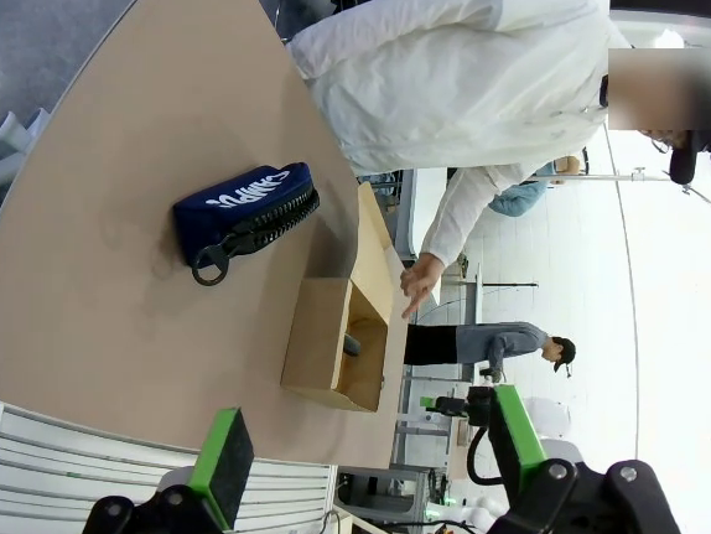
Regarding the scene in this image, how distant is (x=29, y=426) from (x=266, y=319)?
0.36 meters

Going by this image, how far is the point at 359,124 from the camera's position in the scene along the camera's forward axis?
0.86 metres

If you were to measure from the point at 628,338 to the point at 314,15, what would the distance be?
4006mm

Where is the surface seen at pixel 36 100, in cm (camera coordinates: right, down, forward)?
(-94.1, -49.6, 102.5)

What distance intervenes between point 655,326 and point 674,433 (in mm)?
1101

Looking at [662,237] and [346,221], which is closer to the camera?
[346,221]

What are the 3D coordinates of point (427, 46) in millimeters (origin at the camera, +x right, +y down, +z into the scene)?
(125, -387, 716)

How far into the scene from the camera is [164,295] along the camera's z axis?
44.6 cm

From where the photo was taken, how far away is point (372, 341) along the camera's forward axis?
2.987 feet

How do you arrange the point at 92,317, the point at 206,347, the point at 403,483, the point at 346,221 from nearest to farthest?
the point at 92,317 → the point at 206,347 → the point at 346,221 → the point at 403,483

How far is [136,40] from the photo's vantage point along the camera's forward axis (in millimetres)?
381

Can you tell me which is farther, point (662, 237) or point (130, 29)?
point (662, 237)

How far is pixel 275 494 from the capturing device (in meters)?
0.88

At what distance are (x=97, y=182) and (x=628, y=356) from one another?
15.199 feet

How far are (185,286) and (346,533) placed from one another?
4.145 ft

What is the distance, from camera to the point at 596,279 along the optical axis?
4.25m

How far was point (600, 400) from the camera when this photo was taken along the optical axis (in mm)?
3759

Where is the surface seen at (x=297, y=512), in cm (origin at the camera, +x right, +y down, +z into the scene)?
(-14.1, 59.0, 96.6)

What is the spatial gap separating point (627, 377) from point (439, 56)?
418.2 centimetres

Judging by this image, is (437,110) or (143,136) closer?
(143,136)

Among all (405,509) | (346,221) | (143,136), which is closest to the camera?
(143,136)

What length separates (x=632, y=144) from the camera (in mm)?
4419

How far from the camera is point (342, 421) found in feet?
2.95
